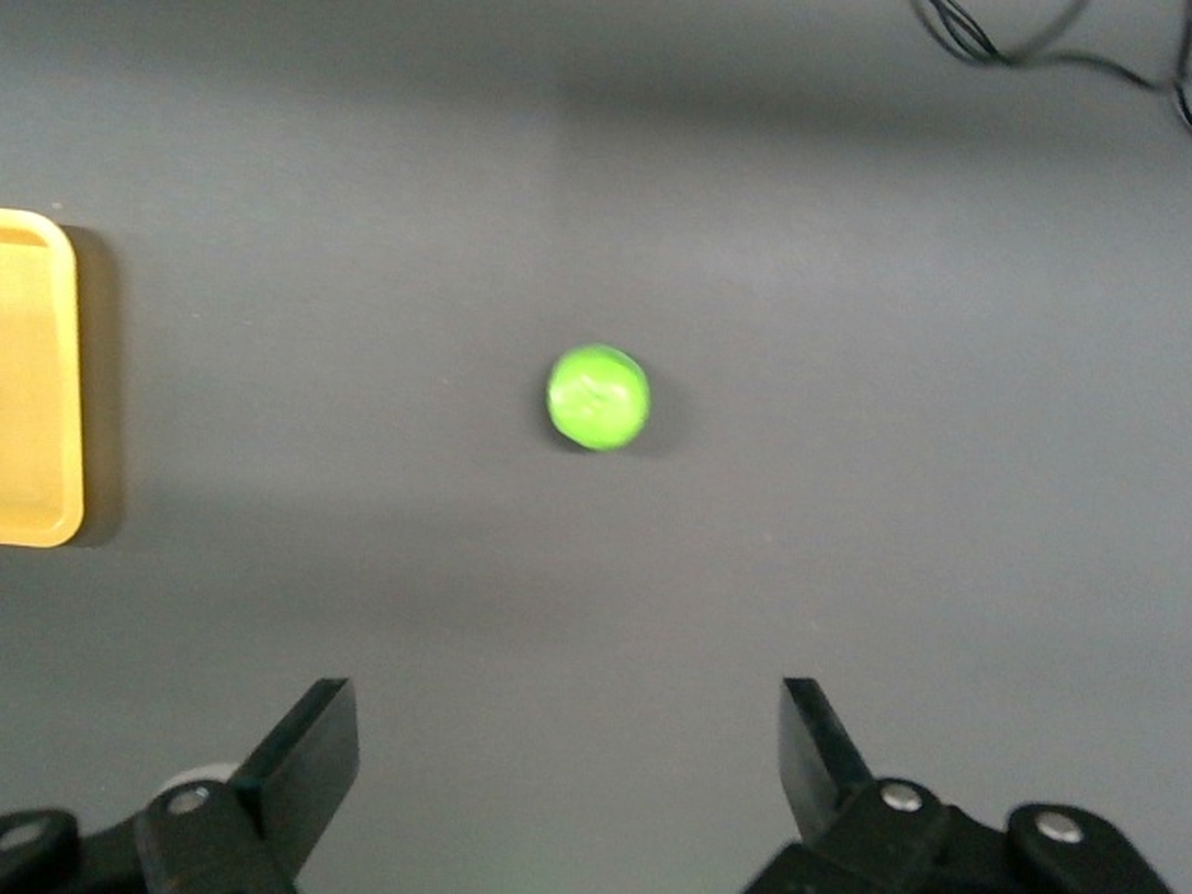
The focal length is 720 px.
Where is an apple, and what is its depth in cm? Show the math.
Position in the image: (600, 397)
Endpoints: (597, 345), (597, 451)
Size in the image = 451 - 345 = 106 px
Real size ≈ 7.8 cm
Distance from the camera = focal length × real size / size in the image = 720 × 7.8 / 106 = 53.0 cm
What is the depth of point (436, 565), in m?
0.60
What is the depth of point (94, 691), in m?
0.63
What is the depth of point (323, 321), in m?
0.57
